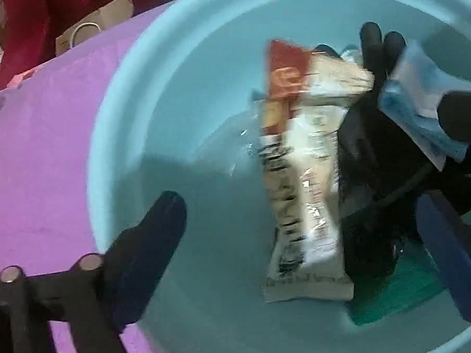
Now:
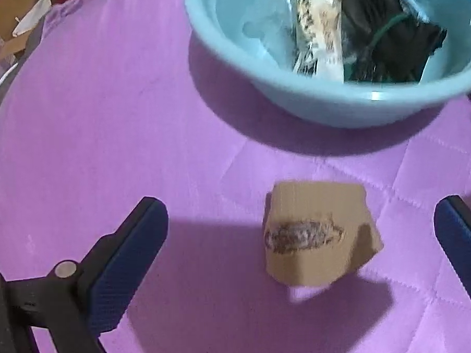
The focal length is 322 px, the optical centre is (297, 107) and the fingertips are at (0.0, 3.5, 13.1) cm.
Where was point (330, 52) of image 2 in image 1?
[322, 240]
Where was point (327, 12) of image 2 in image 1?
[314, 172]
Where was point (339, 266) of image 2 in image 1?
out of view
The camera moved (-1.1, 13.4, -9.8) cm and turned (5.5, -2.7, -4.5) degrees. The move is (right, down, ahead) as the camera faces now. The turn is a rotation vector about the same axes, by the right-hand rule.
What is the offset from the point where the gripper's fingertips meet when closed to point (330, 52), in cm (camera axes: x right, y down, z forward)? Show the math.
In image 1: (322, 240)
Lens distortion: small
Without the rotation = (322, 240) rotated by (-5.5, 2.7, 4.5) degrees = (327, 281)
Parallax in y = 281 - 52 = 229 px
Pixels from centre = 281 - 107 = 174 px
Depth = (focal length · move down - pixels from centre · move ahead) / parallax = (322 · 13.4 - 174 · (-9.8)) / 229 = (4314.8 - (-1705.2)) / 229 = 6020 / 229 = 26.3 cm
Right of the camera = (x - centre x) · depth / focal length = (330 - 297) · 26.3 / 322 = 2.7 cm
Down from the camera = (y - centre y) · depth / focal length = (52 - 107) · 26.3 / 322 = -4.5 cm
From the fingertips = (right, down, depth) - fingertips = (2.7, -4.5, 26.3) - (0.0, 3.5, 13.1) = (2.7, -8.0, 13.2) cm
If I closed now, would that point be between the fingertips? no
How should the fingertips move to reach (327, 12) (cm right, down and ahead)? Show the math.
In image 1: (314, 172)
Lens distortion: small
Without the rotation = (314, 172) rotated by (-5.5, 2.7, 4.5) degrees = (323, 207)
Parallax in y = 207 - 12 = 195 px
Pixels from centre = 207 - 107 = 100 px
Depth = (focal length · move down - pixels from centre · move ahead) / parallax = (322 · 13.4 - 100 · (-9.8)) / 195 = (4314.8 - (-980)) / 195 = 5294.8 / 195 = 27.2 cm
Right of the camera ≈ 2.6 cm
Down from the camera ≈ -8.3 cm
From the fingertips = (right, down, depth) - fingertips = (2.6, -8.3, 27.2) - (0.0, 3.5, 13.1) = (2.6, -11.8, 14.1) cm
If I closed now, would that point be between the fingertips? no
